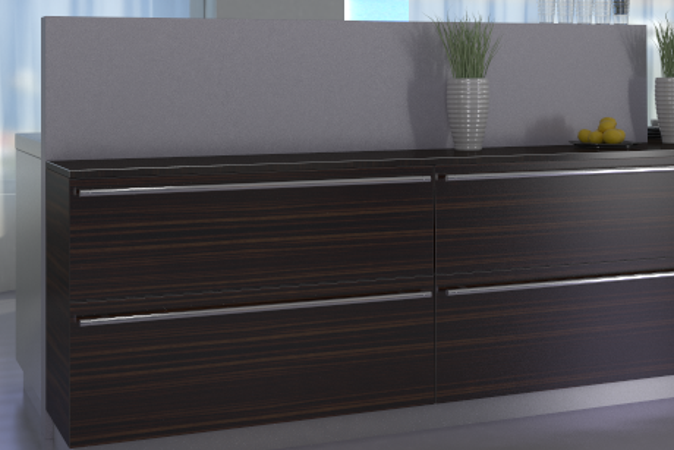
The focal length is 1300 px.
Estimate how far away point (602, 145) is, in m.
4.59
